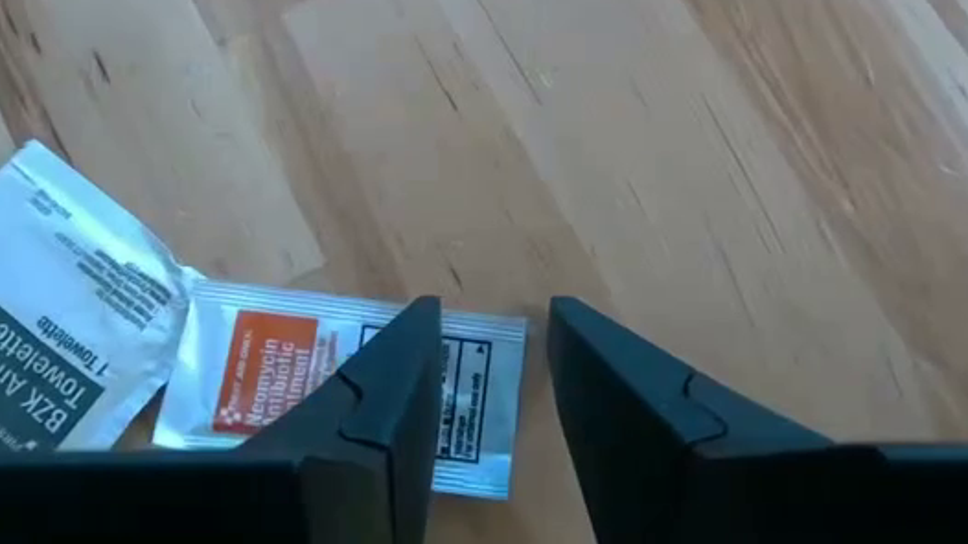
To switch this shot from landscape to portrait, suppose you rotate it a quarter turn to the right, clockwise. Would the white-and-green towelette packet at x=21, y=328 then sit below or above the orange label at x=267, y=372? -> above
If some code reports x(the white-and-green towelette packet at x=21, y=328) > x(the orange label at x=267, y=372) for this photo, which way across the image, right or left, does its x-axis run? -> left
